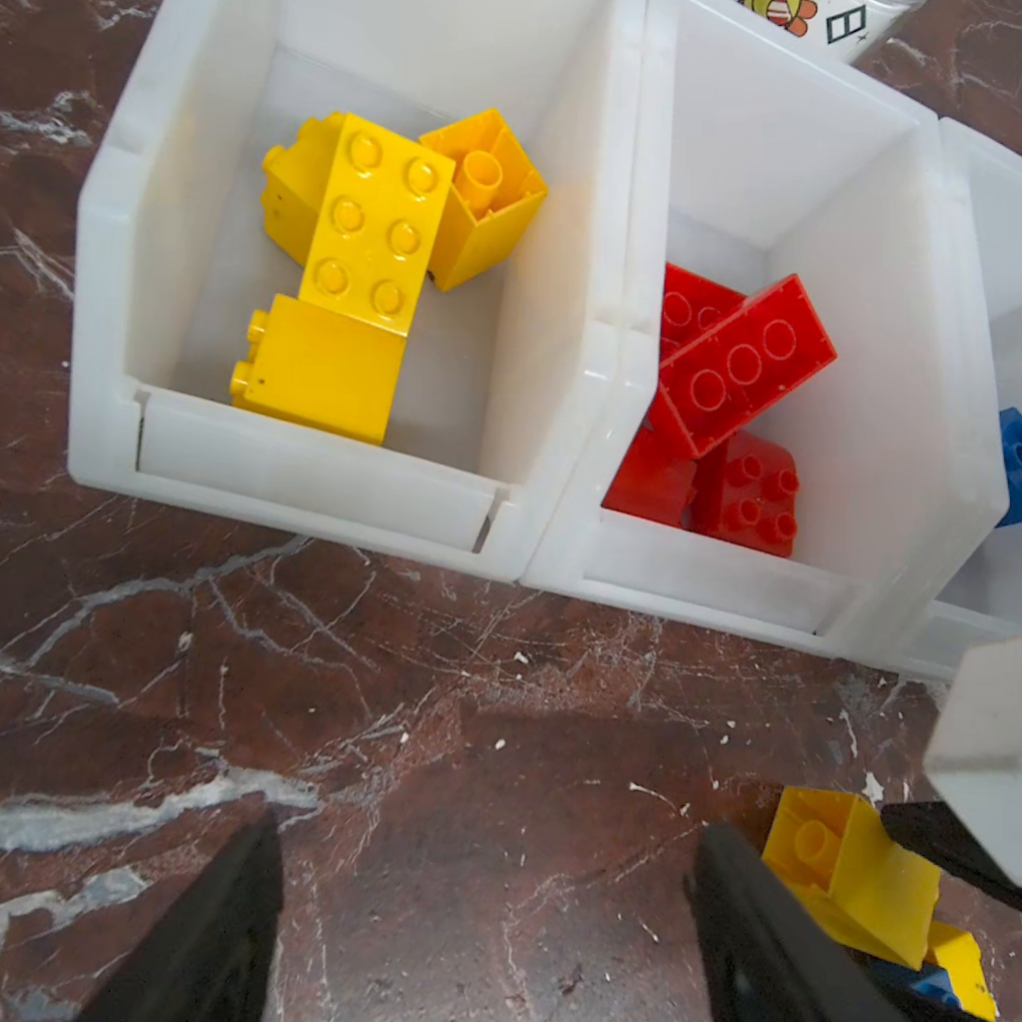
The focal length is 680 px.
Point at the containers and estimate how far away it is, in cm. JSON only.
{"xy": [320, 494], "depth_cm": 17.5}
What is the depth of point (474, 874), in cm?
19.8
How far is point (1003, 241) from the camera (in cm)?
28.0
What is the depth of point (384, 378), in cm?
19.1
